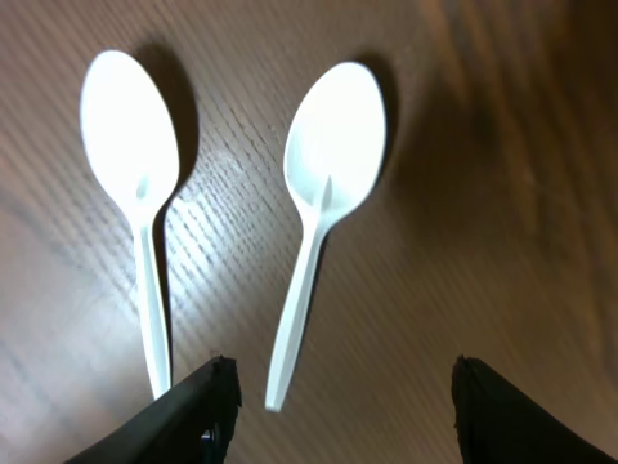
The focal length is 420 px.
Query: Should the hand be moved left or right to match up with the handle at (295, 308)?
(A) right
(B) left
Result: B
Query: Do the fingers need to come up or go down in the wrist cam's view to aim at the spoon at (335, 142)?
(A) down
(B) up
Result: B
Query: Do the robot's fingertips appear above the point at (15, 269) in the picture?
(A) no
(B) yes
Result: A
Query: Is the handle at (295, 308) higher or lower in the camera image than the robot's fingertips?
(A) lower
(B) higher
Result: B
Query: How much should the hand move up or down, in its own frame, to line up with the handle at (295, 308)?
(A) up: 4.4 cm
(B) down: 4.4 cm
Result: B
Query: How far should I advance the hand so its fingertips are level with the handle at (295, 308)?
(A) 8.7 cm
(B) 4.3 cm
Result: A
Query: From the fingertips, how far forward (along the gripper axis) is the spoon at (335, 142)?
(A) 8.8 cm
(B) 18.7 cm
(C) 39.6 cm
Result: A
